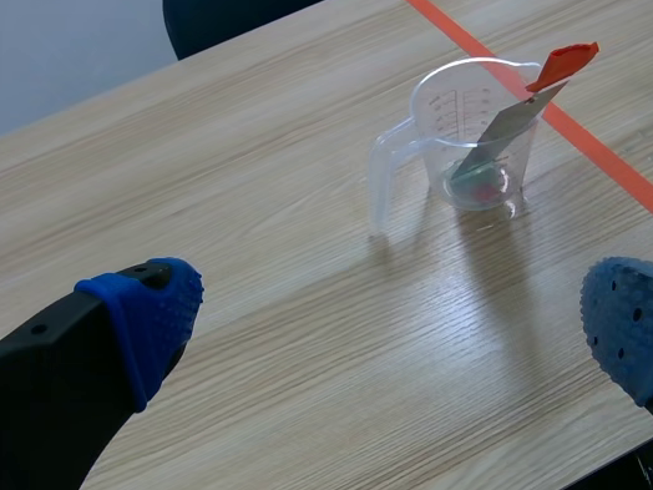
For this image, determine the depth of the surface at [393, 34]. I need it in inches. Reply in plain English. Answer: The distance from the camera to the surface at [393, 34] is 22.0 inches.
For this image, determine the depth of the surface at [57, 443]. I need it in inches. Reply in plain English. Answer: The distance from the camera to the surface at [57, 443] is 3.0 inches.
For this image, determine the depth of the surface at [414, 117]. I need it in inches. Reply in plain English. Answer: The distance from the camera to the surface at [414, 117] is 14.0 inches.
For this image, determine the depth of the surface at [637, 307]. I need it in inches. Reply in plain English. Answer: The distance from the camera to the surface at [637, 307] is 3.5 inches.
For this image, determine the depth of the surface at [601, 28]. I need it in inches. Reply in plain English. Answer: The distance from the camera to the surface at [601, 28] is 19.1 inches.
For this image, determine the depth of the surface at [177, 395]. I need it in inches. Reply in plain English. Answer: The distance from the camera to the surface at [177, 395] is 13.9 inches.
